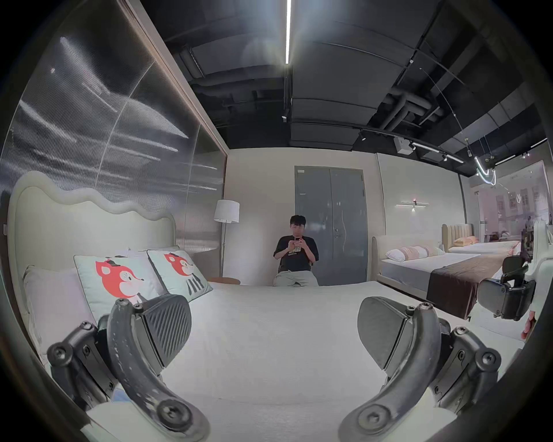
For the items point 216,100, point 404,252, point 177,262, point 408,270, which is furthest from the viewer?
point 216,100

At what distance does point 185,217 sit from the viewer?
1798 mm

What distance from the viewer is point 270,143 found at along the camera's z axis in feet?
10.637

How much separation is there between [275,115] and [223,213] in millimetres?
2664

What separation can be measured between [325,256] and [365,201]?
140.6 centimetres

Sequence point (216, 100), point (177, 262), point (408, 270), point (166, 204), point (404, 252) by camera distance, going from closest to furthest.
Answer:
point (177, 262), point (166, 204), point (408, 270), point (404, 252), point (216, 100)

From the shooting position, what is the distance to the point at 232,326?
0.662 metres

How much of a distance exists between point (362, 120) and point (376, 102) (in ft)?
1.580

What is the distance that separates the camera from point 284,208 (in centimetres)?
305.0

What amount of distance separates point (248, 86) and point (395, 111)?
116.86 inches

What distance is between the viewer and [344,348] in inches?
18.58

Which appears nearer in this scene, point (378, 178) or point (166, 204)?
point (166, 204)

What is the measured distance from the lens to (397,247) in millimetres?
2631

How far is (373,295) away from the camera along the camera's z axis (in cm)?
98.8

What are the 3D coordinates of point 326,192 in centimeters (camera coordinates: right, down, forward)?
(97.0, -54.7, 308.3)

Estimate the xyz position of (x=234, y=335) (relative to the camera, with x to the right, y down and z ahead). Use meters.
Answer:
(-0.184, 0.497, 0.580)

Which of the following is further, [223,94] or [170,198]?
[223,94]

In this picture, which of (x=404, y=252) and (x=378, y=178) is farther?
(x=378, y=178)

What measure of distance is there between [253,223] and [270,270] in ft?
3.040

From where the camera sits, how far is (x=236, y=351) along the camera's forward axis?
471 millimetres

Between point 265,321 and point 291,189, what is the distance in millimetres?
2634

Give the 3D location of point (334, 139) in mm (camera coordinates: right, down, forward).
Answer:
(1138, -1610, 2855)

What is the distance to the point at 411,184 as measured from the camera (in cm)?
297.7
